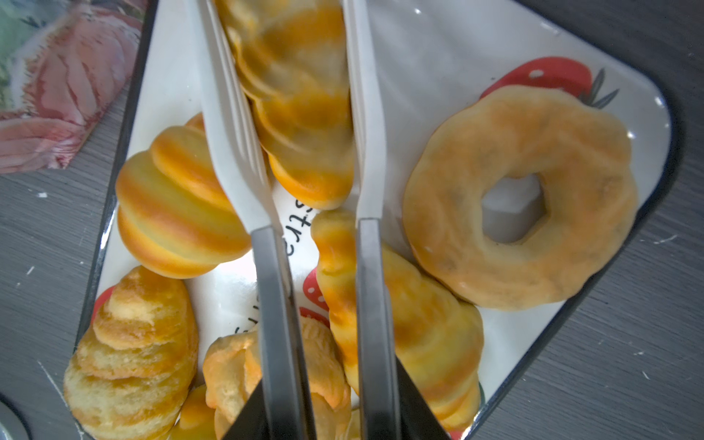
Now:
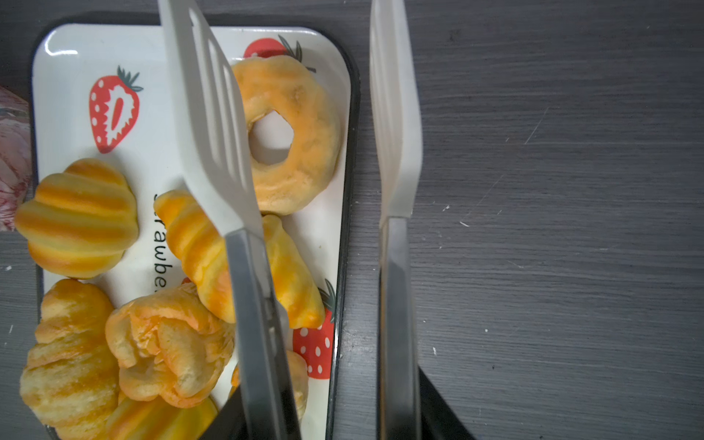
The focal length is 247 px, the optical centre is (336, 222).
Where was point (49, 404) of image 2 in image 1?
[109, 427]
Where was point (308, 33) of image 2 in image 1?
[649, 91]
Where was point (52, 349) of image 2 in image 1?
[125, 363]
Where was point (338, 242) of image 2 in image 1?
[511, 348]
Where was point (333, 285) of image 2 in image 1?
[488, 390]
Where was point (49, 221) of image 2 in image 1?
[180, 216]
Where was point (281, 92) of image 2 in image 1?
[589, 172]
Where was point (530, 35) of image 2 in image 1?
out of view
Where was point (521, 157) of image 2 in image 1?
out of view
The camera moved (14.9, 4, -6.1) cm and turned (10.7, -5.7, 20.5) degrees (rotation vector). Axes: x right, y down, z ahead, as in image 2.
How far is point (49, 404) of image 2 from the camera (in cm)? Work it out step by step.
Same point in image 1: (109, 427)
Lens distortion: small, but non-square pixels can throw off triangulation
Depth by eye ≈ 18.2 cm
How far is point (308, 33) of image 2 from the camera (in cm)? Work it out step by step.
Same point in image 1: (649, 91)
Lens distortion: small, but non-square pixels can throw off triangulation
Depth by eye ≈ 17.5 cm
